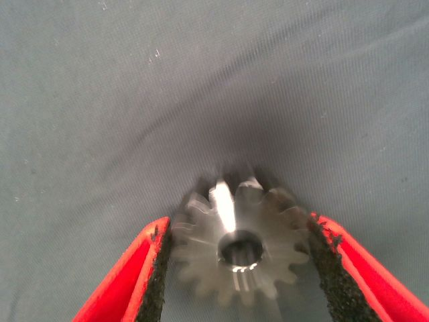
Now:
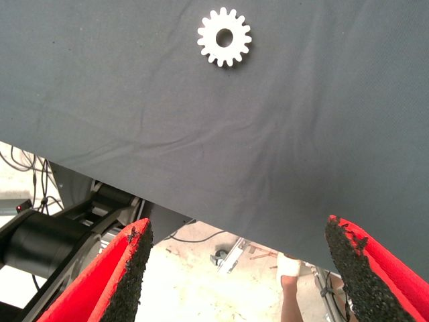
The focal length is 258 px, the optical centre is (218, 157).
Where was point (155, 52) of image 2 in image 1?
[70, 186]
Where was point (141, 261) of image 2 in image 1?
on the gripper
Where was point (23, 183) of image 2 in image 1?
out of view
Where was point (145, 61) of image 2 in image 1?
[39, 197]
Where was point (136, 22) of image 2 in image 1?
[34, 113]
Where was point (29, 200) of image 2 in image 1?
out of view
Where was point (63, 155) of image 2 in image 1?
out of view
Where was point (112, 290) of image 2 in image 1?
on the gripper
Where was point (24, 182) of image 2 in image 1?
out of view
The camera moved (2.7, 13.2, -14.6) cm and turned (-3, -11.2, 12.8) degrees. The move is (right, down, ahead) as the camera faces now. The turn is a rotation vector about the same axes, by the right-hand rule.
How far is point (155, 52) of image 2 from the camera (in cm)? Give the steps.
Match in image 1: (70, 186)
Lens distortion: small
Without the rotation = (70, 186) rotated by (3, 11.2, -12.8) degrees = (139, 195)
Disparity in y = 195 - 52 = 143 px
Pixels from centre = 195 - 157 = 38 px
Depth = (focal length * move down - pixels from centre * move ahead) / disparity = (258 * 13.2 - 38 * (-14.6)) / 143 = (3405.6 - (-554.8)) / 143 = 3960.4 / 143 = 27.7 cm
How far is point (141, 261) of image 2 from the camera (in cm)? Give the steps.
Match in image 1: it moves with the camera, so can't triangulate
Depth by eye: about 8.2 cm
